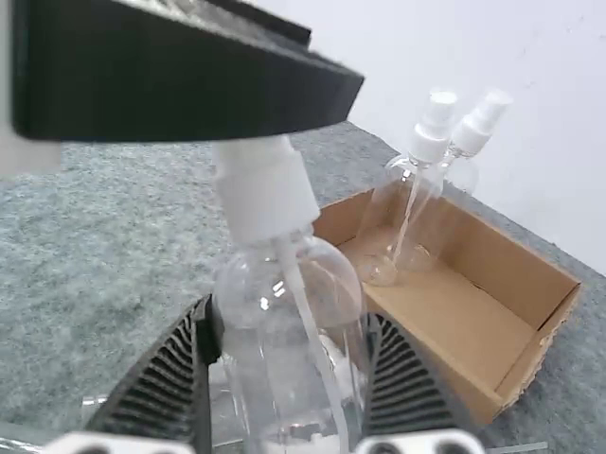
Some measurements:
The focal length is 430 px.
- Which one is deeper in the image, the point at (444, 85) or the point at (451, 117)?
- The point at (444, 85).
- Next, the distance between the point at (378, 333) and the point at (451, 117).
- ~7.3 inches.
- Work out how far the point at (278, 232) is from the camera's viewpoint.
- ~3.7 inches.
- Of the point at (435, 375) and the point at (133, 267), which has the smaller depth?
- The point at (435, 375).
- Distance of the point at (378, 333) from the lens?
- ~4.4 inches.
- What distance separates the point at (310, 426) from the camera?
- ~4.5 inches.
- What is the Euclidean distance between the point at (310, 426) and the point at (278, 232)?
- ~2.2 inches.
